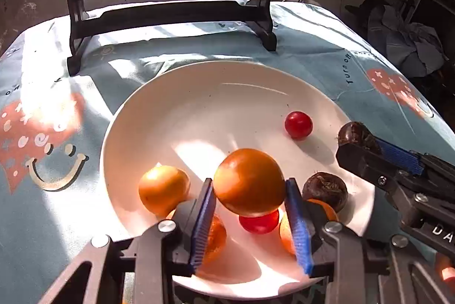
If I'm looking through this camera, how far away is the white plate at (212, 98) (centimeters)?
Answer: Roughly 26.5 cm from the viewpoint.
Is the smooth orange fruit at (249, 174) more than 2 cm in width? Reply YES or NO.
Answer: YES
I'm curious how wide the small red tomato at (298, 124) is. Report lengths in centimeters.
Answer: About 3.0 cm across.
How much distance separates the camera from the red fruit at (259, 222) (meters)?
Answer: That's 0.158 m.
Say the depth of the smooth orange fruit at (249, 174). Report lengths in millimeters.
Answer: Depth: 111 mm.
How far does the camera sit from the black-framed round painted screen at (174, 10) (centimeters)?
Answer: 34.4 cm or so.
